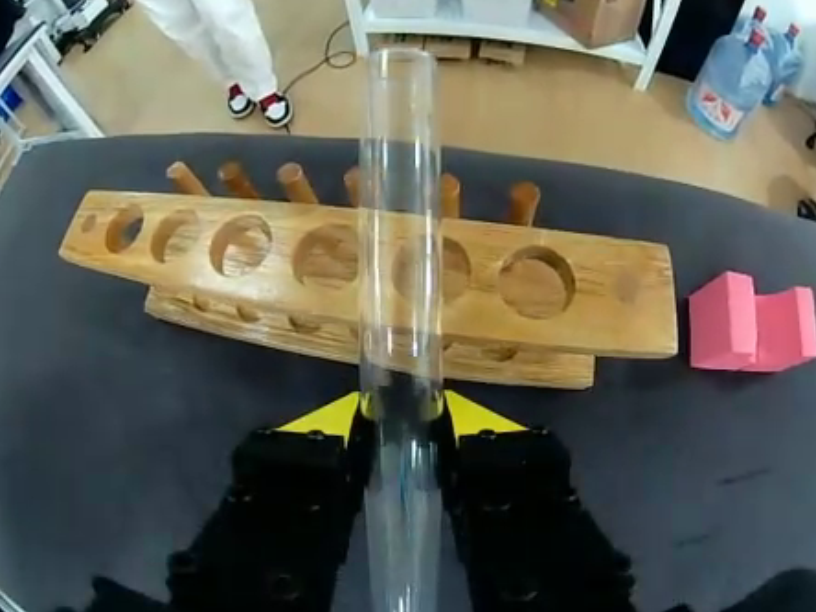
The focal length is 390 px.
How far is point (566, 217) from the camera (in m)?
0.205
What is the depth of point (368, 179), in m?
0.103
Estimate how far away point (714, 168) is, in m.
1.106
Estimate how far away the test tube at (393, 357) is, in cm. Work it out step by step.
Real size: about 2.1 cm
Opposite edges: (361, 357), (440, 357)
Size in pixels = 440 - 361 = 79 px
Depth = focal length * real size / size in pixels = 390 * 2.1 / 79 = 10.4 cm
